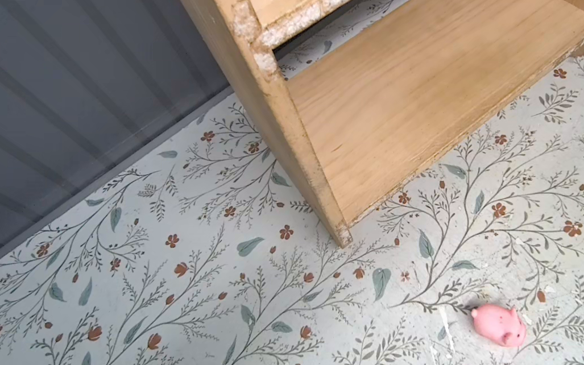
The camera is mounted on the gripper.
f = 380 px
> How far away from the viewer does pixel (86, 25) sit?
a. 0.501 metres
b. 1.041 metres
a.
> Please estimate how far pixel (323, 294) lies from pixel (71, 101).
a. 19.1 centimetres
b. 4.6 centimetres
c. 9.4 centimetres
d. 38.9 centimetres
d.
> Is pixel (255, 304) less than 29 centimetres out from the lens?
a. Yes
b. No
b.
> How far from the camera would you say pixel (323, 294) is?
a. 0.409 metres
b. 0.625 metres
a.
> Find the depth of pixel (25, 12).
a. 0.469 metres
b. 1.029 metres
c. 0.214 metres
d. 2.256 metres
a.
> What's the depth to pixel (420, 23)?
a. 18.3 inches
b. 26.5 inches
a.
